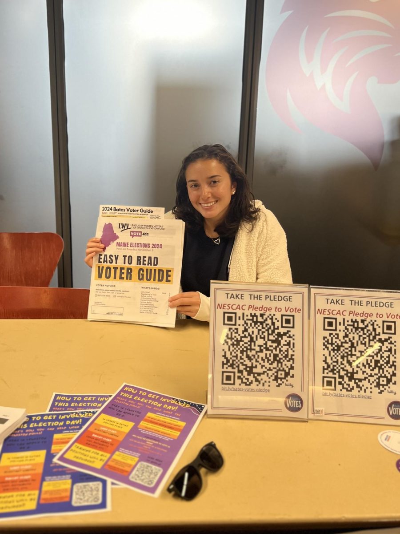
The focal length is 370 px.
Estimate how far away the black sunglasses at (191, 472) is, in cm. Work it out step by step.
Opposite edges: (217, 446), (173, 495)
Real size ≈ 11.2 cm
Apparent size = sqrt((217 - 173)^2 + (495 - 446)^2) = 66 px
Distance = focal length * real size / apparent size = 370 * 11.2 / 66 = 62.8 cm
